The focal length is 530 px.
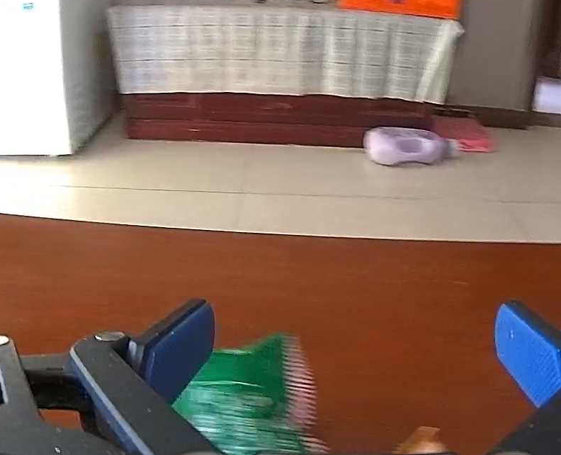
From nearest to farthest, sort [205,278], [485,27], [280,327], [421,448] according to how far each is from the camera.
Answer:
[421,448]
[280,327]
[205,278]
[485,27]

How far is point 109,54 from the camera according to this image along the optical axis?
2106 mm

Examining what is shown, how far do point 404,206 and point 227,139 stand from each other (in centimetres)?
77.1

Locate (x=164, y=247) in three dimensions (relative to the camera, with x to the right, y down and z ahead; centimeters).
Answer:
(-11.0, 2.0, 49.3)

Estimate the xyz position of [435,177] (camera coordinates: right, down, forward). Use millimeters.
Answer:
(532, -172, 1768)

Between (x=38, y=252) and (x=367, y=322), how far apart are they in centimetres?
31.7

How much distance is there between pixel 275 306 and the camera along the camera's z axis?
0.421 metres

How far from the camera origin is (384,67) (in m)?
1.788

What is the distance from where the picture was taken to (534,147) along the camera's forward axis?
2.061 m

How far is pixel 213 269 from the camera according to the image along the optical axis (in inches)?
18.35

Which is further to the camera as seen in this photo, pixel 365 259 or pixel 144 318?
pixel 365 259

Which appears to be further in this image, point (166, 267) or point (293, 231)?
point (293, 231)

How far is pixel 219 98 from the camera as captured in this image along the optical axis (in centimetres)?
192.1

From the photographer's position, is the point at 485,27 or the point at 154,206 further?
the point at 485,27

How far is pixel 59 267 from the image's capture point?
460mm

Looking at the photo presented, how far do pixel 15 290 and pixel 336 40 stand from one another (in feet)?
5.134

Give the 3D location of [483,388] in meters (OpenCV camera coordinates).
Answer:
(0.137, 0.115, 0.336)

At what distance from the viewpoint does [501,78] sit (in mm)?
2169

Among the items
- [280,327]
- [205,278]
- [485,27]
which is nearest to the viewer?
[280,327]

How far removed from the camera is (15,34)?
159.2 centimetres

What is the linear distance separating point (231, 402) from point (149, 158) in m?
1.715

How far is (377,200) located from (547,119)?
4.507ft

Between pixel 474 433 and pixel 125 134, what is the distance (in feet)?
6.469
